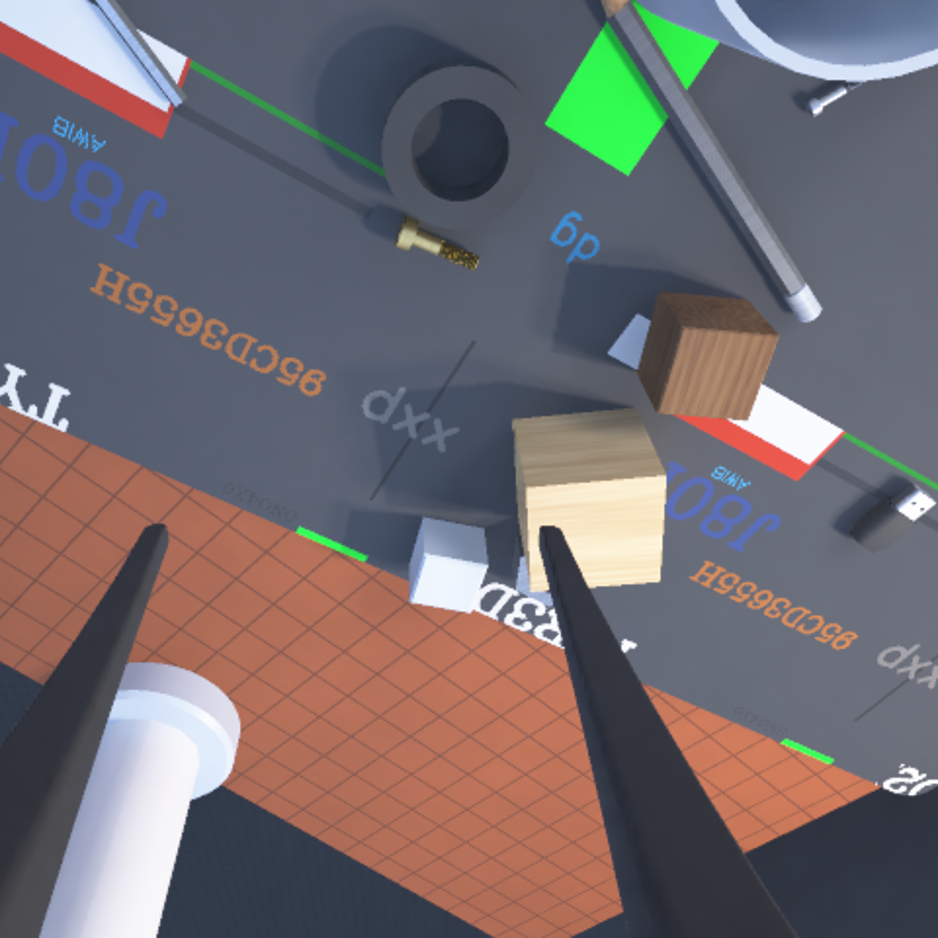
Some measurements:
**What forward distance along the tool axis separates the fingertips from the plug?
(A) 33.1 cm (B) 16.0 cm (C) 68.4 cm (D) 141.4 cm**
B

**How far the fingers are from the cube at pixel x=591, y=495?
(A) 16.8 cm (B) 28.4 cm**
A

**If the gripper moves 8 cm in the direction it points, is it still short of the bolt at pixel x=432, y=245, or not?
(A) No (B) Yes**
B

